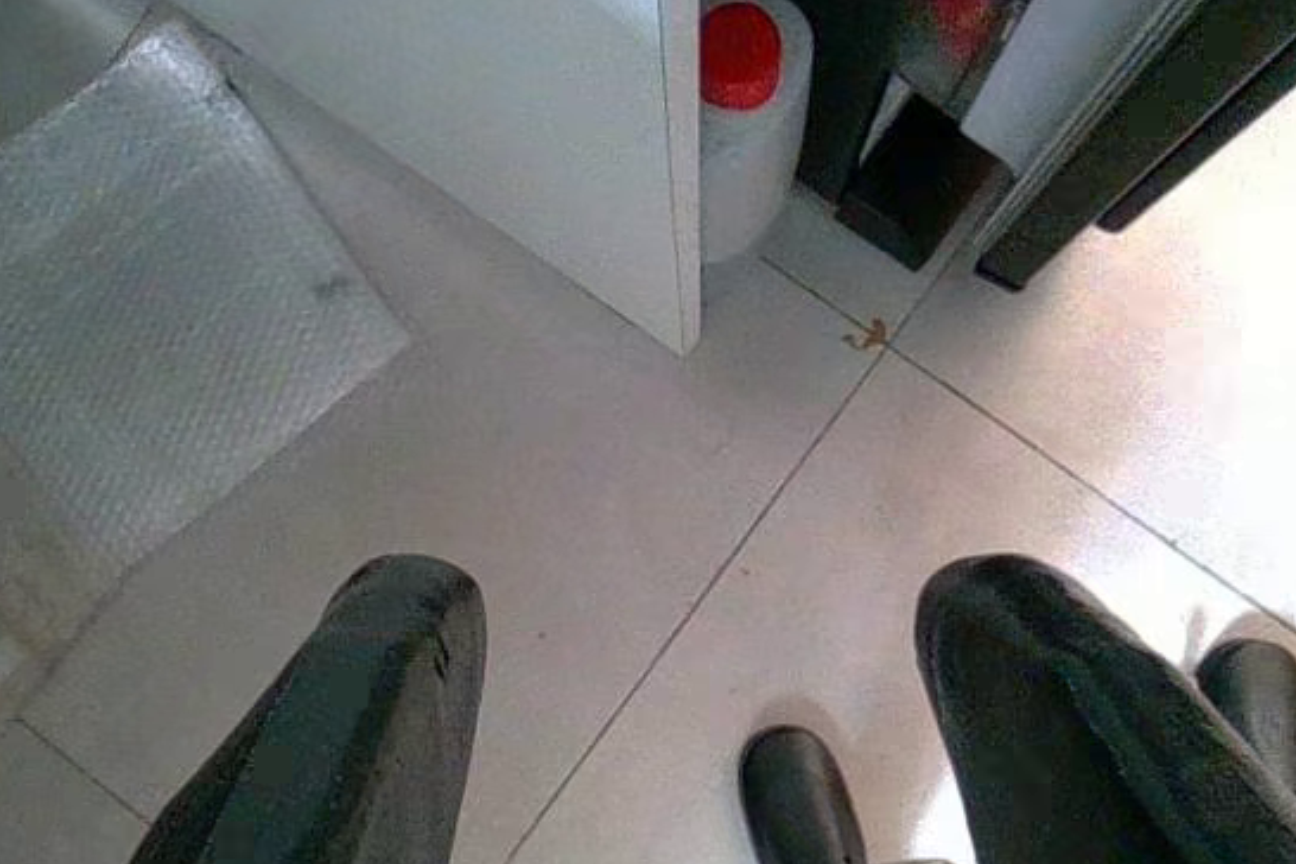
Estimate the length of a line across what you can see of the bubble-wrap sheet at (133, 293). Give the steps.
Real span ≈ 29.0 cm
Edges: (17, 138), (260, 462)
Apparent span = sqrt((260 - 17)^2 + (462 - 138)^2) = 405 px
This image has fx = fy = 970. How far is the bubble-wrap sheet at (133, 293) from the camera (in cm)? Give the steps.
Distance from the camera = focal length * real span / apparent span = 970 * 29.0 / 405 = 69.5 cm
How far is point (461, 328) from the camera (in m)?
0.668
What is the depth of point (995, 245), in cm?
59.6
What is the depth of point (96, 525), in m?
0.672
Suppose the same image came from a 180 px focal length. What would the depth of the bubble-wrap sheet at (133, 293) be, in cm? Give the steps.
Distance from the camera = focal length * real span / apparent span = 180 * 29.0 / 405 = 12.9 cm
